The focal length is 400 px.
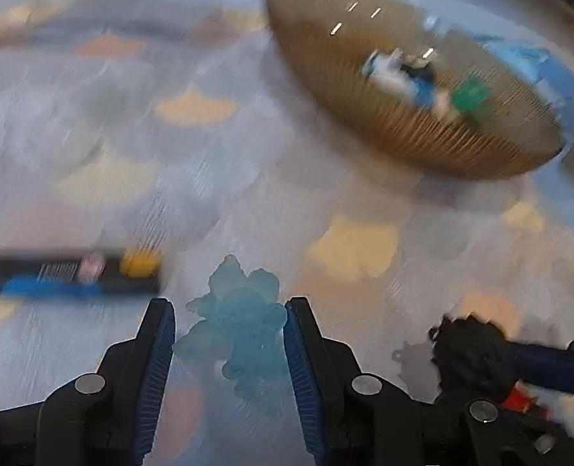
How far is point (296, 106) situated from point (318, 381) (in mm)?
247

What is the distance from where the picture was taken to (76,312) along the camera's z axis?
0.497ft

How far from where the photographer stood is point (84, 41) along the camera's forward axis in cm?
25.9

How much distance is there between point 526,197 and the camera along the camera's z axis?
1.029ft

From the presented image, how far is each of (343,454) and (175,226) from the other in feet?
0.497

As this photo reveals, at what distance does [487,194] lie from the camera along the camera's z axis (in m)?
0.295

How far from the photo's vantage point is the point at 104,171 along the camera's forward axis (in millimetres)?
207

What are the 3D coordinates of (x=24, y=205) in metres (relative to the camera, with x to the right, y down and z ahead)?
(-0.136, -0.013, 0.176)

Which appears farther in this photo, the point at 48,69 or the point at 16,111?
the point at 48,69

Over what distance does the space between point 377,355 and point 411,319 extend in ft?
0.099

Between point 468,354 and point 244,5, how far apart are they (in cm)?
40.6

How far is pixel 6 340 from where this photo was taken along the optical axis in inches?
5.19

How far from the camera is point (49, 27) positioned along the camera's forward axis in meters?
0.240

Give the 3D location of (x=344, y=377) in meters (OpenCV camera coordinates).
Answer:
(0.014, 0.033, 0.088)

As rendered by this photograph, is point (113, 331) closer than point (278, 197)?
Yes

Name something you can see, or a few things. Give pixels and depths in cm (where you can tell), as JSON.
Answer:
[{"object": "translucent blue toy", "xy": [237, 331]}, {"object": "black flat package", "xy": [71, 274], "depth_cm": 15.1}, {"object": "ribbed brown basket", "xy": [413, 136], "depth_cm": 20.8}, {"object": "patterned cloth", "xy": [35, 136], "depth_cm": 20.2}]

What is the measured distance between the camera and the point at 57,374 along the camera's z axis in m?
0.132

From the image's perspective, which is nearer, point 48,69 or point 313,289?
point 313,289
